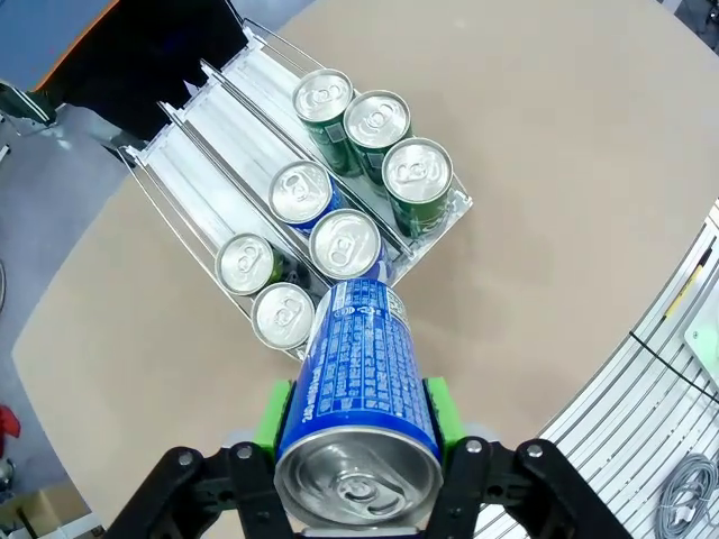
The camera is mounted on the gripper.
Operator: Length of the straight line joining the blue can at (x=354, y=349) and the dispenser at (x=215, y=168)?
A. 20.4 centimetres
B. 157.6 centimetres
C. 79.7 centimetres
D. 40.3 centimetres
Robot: D
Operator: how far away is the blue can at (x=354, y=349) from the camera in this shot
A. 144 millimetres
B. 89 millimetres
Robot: A
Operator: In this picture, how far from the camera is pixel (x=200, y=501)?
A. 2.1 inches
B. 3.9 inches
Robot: B
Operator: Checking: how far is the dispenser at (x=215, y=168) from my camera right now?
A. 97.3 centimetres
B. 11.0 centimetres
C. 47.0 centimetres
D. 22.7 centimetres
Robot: C
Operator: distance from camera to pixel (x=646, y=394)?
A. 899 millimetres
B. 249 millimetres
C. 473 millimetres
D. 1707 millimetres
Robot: C
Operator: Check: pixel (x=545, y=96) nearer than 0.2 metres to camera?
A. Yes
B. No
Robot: B
